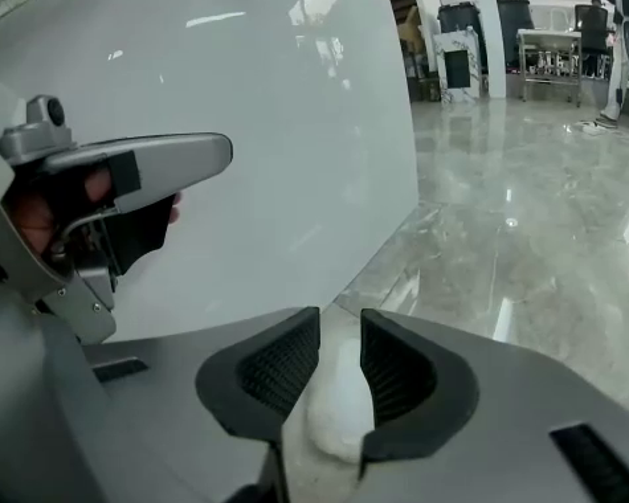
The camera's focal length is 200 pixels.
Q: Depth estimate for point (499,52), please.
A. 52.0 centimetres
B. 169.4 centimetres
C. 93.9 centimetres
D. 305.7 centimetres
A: C.
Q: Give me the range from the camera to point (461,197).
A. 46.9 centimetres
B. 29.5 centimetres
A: A.
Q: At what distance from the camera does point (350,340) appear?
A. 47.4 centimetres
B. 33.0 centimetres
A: B.
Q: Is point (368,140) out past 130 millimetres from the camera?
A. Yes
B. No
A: A.
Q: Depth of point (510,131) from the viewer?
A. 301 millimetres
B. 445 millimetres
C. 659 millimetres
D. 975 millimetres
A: C.
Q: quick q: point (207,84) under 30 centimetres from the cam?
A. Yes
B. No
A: A.
